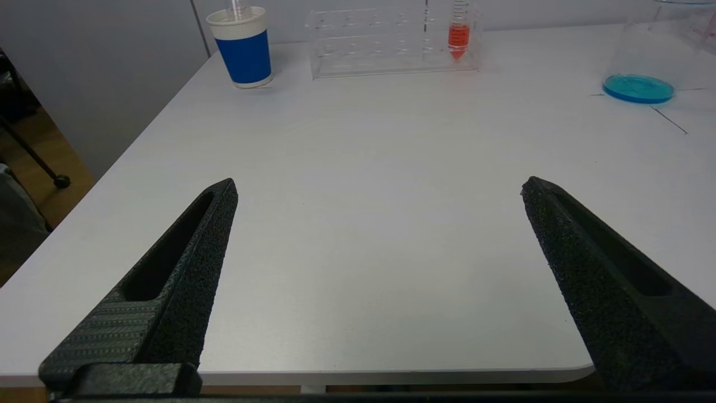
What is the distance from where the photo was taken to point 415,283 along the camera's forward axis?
9.70 inches

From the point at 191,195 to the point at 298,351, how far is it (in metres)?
0.20

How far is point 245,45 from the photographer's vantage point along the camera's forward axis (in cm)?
47.6

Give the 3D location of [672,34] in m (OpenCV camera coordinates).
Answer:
(0.326, -0.168, 0.367)

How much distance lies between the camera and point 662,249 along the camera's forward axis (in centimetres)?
25.0

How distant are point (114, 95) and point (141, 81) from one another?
0.08 meters

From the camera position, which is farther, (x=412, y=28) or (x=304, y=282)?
(x=412, y=28)

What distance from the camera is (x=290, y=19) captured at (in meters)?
0.65

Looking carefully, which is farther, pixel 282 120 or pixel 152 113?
pixel 152 113

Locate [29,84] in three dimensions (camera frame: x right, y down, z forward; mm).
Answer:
(-723, -255, 797)

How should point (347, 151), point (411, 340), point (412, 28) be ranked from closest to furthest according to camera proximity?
point (411, 340) < point (347, 151) < point (412, 28)

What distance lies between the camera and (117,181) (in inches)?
14.47

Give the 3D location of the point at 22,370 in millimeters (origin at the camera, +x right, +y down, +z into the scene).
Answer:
(-205, 106, 222)

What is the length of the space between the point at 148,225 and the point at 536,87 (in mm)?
464

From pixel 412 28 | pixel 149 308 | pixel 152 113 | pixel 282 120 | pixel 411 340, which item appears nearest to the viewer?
pixel 149 308

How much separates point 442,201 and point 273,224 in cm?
14.3

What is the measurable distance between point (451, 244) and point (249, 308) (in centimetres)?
15.2

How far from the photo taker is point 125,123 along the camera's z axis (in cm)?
86.4

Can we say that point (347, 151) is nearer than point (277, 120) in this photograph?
Yes

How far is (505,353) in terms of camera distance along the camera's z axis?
8.11 inches

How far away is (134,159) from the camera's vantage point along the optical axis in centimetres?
39.7

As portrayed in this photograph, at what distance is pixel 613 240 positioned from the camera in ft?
0.28

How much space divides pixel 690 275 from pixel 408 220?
188mm
